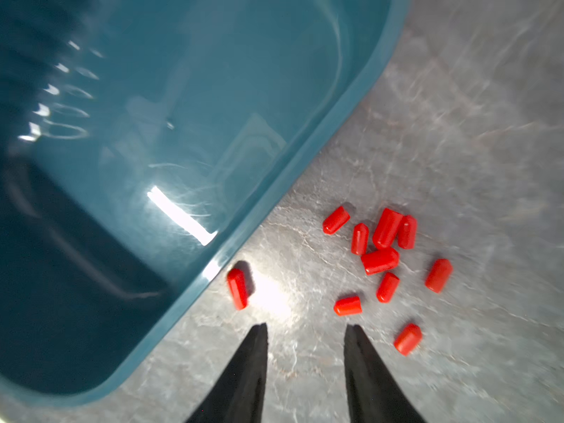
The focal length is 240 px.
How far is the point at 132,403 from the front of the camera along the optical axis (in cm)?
20.0

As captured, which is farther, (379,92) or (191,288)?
(379,92)

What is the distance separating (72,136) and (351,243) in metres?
0.191

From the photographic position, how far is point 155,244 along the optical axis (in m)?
0.169

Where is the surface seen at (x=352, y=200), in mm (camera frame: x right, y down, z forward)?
(45, -7, 146)

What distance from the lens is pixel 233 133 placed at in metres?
0.149

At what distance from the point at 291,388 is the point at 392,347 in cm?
7.9

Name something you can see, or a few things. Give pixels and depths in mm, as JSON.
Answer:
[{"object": "bench", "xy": [513, 147], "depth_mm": 126}]

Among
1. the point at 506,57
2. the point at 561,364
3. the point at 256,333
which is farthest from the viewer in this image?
the point at 561,364

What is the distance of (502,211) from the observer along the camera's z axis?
133mm

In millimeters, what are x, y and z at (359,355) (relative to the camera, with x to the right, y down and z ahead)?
(25, 42, 74)

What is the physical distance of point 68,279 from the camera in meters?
0.166

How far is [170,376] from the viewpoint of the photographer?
190 millimetres

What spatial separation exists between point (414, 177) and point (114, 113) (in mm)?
191

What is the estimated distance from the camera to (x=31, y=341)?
13.4cm

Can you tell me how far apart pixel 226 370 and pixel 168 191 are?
0.388 feet

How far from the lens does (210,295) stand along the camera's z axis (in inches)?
6.79

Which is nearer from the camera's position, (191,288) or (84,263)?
(191,288)
